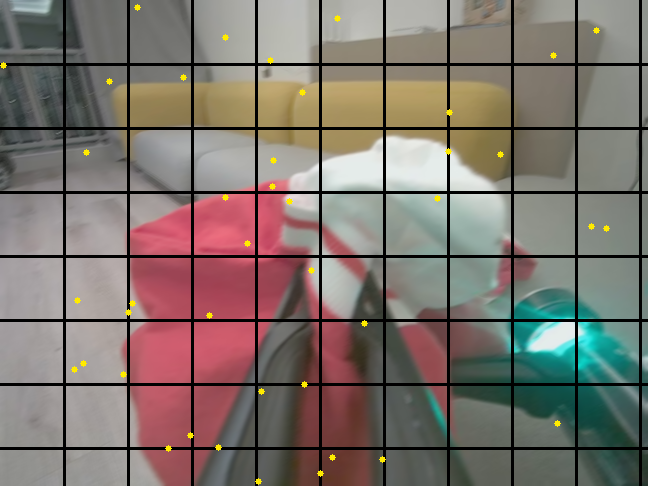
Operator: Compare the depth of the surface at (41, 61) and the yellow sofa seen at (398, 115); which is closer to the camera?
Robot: The yellow sofa seen at (398, 115)
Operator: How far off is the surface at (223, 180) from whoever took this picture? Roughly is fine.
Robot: 1.4 m
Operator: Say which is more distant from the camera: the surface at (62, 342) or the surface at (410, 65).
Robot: The surface at (410, 65)
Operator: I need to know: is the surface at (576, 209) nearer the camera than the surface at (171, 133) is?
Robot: Yes
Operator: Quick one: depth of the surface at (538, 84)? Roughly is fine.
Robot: 1.1 m
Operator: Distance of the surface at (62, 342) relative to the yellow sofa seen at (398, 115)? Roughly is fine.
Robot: 1.4 m
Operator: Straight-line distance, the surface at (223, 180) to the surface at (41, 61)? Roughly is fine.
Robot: 2.7 m
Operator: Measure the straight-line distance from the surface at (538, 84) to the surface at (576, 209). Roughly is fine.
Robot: 0.6 m
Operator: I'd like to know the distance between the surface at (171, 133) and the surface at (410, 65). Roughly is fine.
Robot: 1.5 m
